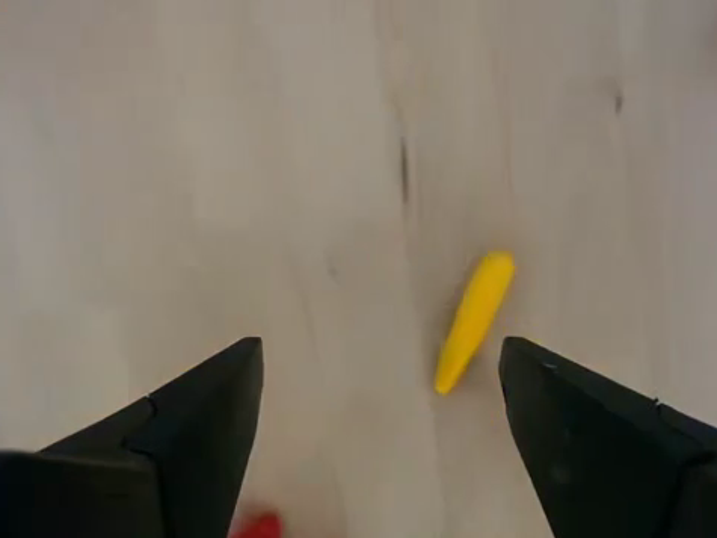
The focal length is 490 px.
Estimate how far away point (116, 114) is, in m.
0.225
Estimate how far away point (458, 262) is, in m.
0.214
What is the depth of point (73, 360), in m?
0.243
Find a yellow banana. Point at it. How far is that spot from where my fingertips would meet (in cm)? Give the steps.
Where the fingertips would meet: at (371, 362), depth ≈ 11.0 cm
Yellow banana: at (473, 321), depth ≈ 20.8 cm
Forward = object depth - fingertip depth = 20.8 - 11.0 = 9.8 cm
Right of the fingertips ≈ 5.3 cm
Down from the fingertips ≈ 0.0 cm
Straight-line distance = sqrt(forward^2 + right^2 + down^2) = sqrt(9.8^2 + 5.3^2 + 0.0^2) = 11.1 cm
